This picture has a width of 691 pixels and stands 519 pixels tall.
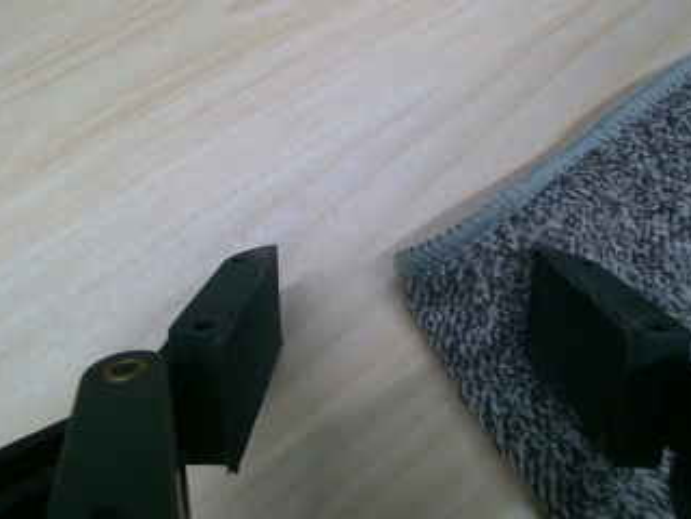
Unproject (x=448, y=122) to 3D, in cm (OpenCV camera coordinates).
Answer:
(2.8, -3.7, 12.6)

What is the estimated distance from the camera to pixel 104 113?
0.418ft

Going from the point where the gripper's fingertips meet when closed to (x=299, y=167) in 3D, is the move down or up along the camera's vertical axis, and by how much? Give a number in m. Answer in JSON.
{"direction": "up", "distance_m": 0.031}

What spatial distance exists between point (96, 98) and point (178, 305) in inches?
2.48

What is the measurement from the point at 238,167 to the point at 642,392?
100 mm

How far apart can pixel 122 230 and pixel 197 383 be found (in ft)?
0.22

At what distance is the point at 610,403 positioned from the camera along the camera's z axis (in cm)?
6.8

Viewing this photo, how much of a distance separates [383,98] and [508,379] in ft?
0.26

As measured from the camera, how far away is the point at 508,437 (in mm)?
97

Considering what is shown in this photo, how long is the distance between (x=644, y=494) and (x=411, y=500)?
0.148 ft

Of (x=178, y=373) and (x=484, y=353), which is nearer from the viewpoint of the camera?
(x=178, y=373)

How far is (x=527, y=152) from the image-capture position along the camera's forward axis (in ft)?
0.41

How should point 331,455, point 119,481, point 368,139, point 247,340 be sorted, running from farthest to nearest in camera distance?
point 368,139 > point 331,455 > point 247,340 > point 119,481

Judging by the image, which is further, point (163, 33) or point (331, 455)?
point (163, 33)

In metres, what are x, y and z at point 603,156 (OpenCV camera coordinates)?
(0.059, -0.023, 0.104)

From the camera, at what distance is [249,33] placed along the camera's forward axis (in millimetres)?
134

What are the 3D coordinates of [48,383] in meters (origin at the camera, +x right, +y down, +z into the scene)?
(-0.067, 0.028, 0.108)

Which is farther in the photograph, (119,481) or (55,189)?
(55,189)

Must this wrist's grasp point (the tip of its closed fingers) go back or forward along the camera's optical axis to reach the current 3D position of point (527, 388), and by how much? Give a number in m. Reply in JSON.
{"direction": "back", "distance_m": 0.025}

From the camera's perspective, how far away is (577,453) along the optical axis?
8.4 cm

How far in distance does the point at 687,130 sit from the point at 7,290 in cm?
16.6

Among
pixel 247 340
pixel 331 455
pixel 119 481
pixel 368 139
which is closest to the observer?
pixel 119 481

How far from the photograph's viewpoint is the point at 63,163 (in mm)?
123

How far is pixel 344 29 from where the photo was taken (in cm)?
13.5

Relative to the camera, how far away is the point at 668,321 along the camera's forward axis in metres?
0.07

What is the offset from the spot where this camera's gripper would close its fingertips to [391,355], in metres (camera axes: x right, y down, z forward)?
(-0.004, 0.015, -0.004)

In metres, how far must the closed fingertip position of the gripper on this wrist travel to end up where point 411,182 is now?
0.03
